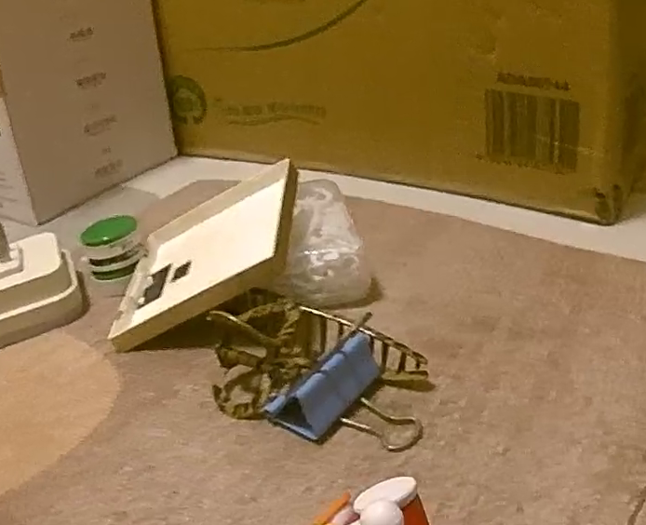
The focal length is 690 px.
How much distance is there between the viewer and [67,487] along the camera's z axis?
22.7 centimetres

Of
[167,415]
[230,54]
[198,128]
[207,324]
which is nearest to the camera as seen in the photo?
[167,415]

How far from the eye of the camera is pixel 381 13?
387 millimetres

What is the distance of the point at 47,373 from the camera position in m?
0.289

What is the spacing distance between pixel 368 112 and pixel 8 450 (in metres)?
0.285

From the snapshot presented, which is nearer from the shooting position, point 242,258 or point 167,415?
point 167,415

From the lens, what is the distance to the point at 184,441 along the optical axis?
0.244m

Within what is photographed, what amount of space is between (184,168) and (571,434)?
349 millimetres

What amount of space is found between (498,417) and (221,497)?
0.102m

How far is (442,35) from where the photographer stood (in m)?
0.374

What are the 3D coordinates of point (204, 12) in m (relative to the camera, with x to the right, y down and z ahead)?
(-0.079, -0.176, 0.456)

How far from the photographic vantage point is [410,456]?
0.748ft

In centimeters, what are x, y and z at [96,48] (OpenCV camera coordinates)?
(-15.0, -15.2, 44.5)

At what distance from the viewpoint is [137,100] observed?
484mm

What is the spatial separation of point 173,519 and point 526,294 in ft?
0.618

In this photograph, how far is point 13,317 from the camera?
31.0cm

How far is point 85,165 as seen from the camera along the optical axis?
46.1cm

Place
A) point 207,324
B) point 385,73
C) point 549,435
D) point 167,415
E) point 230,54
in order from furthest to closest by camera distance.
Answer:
point 230,54 > point 385,73 > point 207,324 > point 167,415 > point 549,435

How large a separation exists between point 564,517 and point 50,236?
28.2 centimetres

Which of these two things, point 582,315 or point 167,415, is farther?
point 582,315

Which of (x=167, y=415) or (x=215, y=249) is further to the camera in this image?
(x=215, y=249)

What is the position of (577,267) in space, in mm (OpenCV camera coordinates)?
(126, -1, 331)

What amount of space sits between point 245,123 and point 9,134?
160 millimetres
